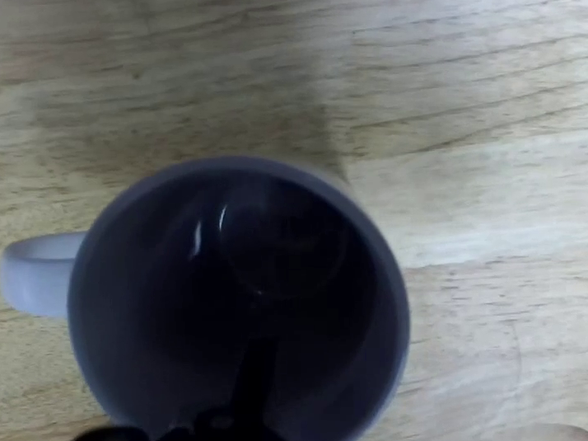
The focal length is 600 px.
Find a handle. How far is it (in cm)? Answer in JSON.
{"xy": [35, 265], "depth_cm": 17.2}
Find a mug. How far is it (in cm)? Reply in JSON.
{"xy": [230, 256], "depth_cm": 26.6}
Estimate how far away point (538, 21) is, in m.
0.243
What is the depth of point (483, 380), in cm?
28.9
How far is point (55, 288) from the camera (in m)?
0.169
